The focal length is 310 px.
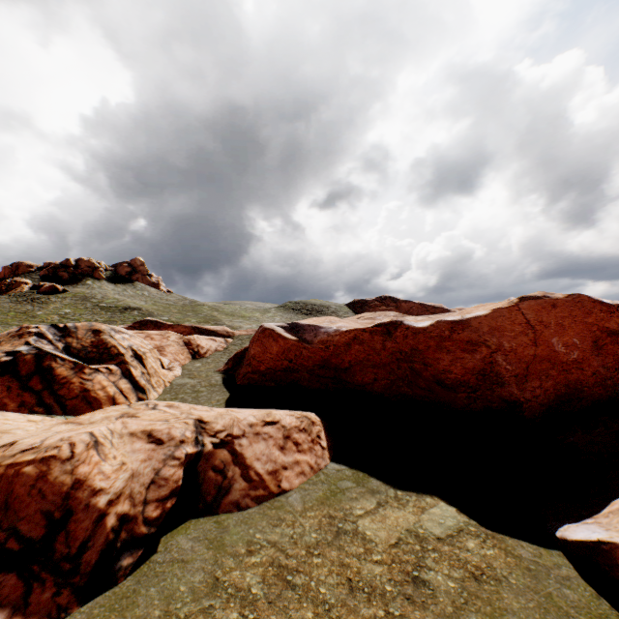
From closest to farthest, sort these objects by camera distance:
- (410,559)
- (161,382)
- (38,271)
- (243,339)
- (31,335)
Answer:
(410,559) < (31,335) < (161,382) < (243,339) < (38,271)

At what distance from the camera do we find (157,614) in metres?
8.64

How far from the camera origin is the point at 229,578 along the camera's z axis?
9.91 metres

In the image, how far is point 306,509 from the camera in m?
13.3

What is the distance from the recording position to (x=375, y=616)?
913 centimetres

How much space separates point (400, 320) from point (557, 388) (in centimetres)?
1165

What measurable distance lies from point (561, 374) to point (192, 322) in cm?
4709

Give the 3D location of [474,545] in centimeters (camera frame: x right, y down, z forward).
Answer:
(626, 895, 1176)

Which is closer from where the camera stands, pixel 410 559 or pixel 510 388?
pixel 410 559

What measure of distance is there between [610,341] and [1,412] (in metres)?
37.2

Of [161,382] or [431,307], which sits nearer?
[161,382]

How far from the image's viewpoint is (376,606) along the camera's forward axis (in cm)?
941

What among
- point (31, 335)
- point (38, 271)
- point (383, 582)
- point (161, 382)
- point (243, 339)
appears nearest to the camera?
point (383, 582)

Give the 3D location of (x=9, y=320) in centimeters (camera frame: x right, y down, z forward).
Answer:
(-3948, 146, 4069)

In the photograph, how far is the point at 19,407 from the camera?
16.9 m

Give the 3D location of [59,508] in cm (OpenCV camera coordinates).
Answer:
(-764, 608, 946)

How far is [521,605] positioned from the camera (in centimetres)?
959

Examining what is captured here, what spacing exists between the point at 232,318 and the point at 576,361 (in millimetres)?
48033

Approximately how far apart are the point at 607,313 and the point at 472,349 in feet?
33.6

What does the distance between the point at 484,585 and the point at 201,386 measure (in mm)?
22492

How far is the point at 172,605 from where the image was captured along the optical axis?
891 cm

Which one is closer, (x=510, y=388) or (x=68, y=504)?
(x=68, y=504)

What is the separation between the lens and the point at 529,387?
837 inches
